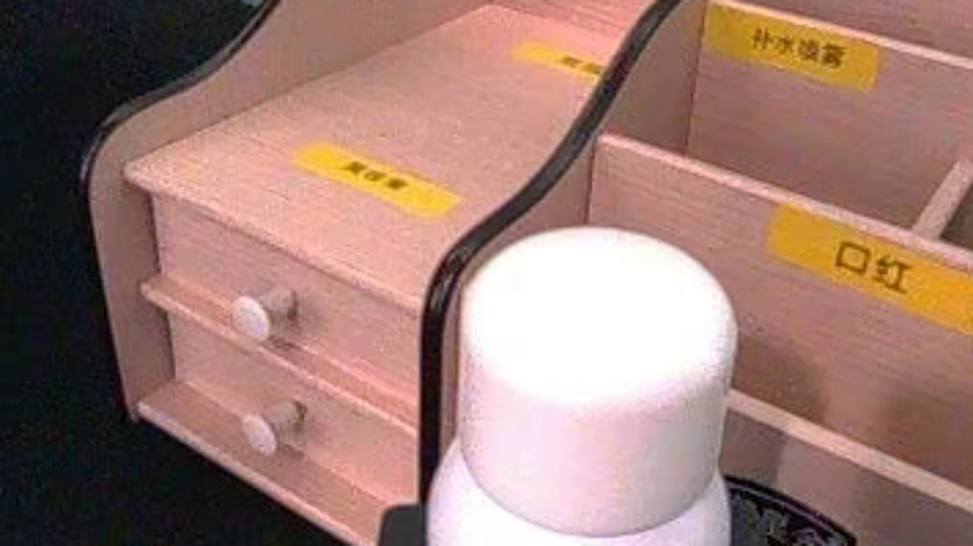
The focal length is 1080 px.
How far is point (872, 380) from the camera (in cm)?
25.1
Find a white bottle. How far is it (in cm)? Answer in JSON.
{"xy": [576, 503], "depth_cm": 12.5}
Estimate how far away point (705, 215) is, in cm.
25.9
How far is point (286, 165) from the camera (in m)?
0.291
